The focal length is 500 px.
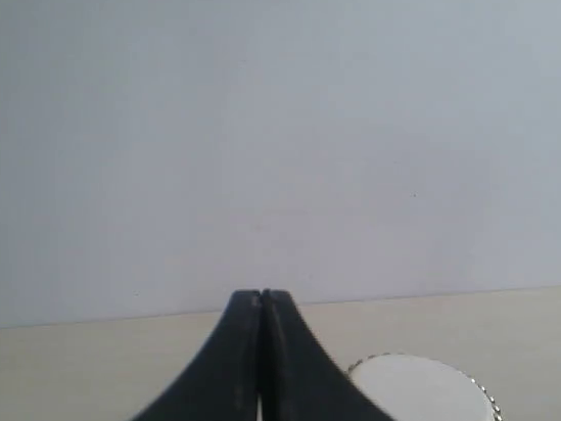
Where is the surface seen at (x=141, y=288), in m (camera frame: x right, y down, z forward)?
(-0.194, 0.109, 0.698)

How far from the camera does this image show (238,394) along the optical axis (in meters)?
0.07

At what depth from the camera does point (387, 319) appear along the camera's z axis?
2.431 feet

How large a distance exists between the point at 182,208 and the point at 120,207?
0.08 metres

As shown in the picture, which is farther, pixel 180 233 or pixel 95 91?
pixel 180 233

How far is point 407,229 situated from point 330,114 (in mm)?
218

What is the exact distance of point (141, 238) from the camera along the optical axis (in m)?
0.67

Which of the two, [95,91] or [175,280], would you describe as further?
[175,280]

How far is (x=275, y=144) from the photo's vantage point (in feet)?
2.21

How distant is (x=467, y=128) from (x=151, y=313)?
0.52 metres

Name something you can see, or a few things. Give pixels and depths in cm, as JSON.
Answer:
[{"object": "drum", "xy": [426, 401], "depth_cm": 39.2}]

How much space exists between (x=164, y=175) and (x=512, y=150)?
0.51 metres

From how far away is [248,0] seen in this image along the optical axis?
1.979 feet

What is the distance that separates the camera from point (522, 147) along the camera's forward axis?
762mm

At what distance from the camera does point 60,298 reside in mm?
676

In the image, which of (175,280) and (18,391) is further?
(175,280)

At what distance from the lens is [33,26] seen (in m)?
0.56

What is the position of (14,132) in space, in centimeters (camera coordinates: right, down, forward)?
(-31.9, -9.4, 59.3)
